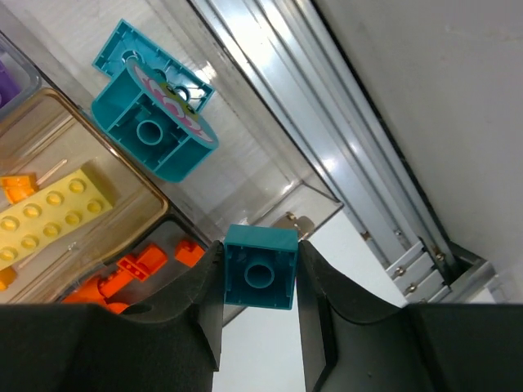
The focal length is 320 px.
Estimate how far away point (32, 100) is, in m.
0.142
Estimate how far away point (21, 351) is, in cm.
3.1
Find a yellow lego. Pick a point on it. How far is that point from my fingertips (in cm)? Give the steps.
Where the fingertips would meet: at (261, 248), depth ≈ 14.9 cm
Yellow lego: at (77, 199), depth ≈ 19.6 cm
Forward = object depth - fingertip depth = 19.6 - 14.9 = 4.7 cm
Right of the fingertips ≈ -11.4 cm
Down from the fingertips ≈ -2.2 cm
Straight-line distance = sqrt(forward^2 + right^2 + down^2) = sqrt(4.7^2 + (-11.4)^2 + (-2.2)^2) = 12.5 cm
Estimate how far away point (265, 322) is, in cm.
28.7
